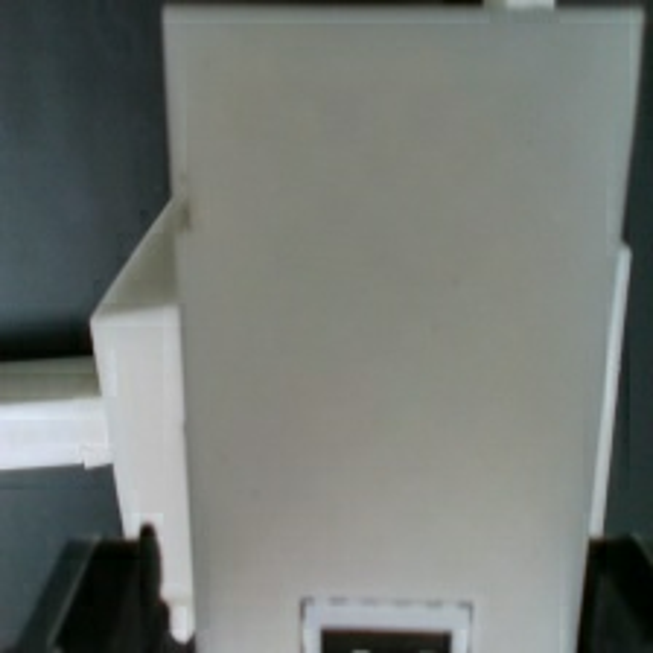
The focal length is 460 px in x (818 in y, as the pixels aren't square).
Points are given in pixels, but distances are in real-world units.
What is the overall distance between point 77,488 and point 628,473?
0.320 meters

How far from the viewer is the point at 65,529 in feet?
0.889

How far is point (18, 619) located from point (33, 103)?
18.1 cm

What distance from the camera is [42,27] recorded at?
8.45 inches

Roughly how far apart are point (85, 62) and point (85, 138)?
2.0cm

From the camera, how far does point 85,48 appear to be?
0.712 feet

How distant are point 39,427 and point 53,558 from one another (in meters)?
0.077

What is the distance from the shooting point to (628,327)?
25.1cm

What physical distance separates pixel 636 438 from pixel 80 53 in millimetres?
317

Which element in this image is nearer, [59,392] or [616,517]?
[59,392]

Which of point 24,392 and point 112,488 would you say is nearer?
point 24,392

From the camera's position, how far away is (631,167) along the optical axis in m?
0.232

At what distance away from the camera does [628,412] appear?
0.860ft

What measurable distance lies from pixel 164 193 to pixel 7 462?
0.351ft

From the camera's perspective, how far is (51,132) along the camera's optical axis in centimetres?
22.5

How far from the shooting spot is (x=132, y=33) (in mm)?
216

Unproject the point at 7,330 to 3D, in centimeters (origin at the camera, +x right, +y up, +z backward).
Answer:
(-17.2, -0.3, -24.5)

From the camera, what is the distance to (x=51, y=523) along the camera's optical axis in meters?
0.270

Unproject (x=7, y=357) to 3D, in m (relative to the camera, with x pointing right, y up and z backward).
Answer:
(-0.174, -0.011, -0.248)

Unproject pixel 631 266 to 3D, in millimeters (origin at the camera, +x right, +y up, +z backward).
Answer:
(158, 16, -243)

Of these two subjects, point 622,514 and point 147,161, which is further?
point 622,514
